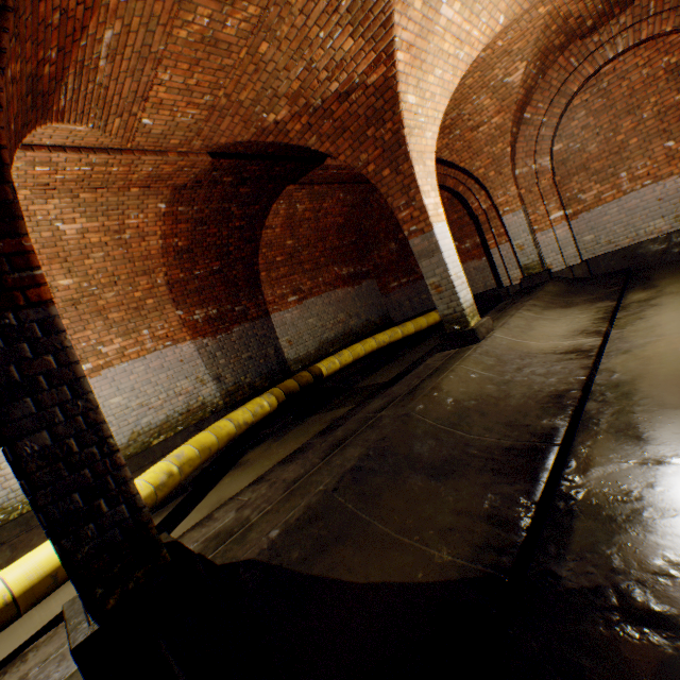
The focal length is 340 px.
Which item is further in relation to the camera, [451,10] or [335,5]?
[451,10]

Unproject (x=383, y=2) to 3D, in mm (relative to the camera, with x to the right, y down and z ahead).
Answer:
(449, -3523, 3551)

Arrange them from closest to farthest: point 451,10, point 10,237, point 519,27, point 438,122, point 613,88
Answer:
1. point 10,237
2. point 451,10
3. point 438,122
4. point 519,27
5. point 613,88

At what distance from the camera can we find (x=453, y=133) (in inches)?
303

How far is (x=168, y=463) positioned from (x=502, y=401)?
4288mm

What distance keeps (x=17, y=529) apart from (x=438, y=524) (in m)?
6.25

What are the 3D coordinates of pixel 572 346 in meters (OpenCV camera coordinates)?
(2.97, 0.09, 4.35)

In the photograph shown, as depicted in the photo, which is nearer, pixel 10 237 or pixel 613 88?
pixel 10 237

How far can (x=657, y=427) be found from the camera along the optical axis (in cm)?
253

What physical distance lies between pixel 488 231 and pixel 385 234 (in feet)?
10.9

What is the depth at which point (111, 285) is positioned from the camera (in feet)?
20.5

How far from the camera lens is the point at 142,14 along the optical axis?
2992mm

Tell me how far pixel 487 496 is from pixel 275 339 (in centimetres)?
700

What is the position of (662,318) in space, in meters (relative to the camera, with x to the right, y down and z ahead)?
(4.22, -0.28, 4.45)

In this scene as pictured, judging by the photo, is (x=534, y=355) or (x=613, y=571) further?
(x=534, y=355)

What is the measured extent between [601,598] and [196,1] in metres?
5.28

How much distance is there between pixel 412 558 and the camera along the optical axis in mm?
2037

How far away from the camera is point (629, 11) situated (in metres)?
6.16

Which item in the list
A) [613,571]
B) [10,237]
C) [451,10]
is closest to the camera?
[613,571]

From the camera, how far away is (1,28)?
176cm

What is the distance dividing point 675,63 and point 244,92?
7927mm

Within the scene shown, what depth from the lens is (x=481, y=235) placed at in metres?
9.79

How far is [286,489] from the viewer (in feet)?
9.50
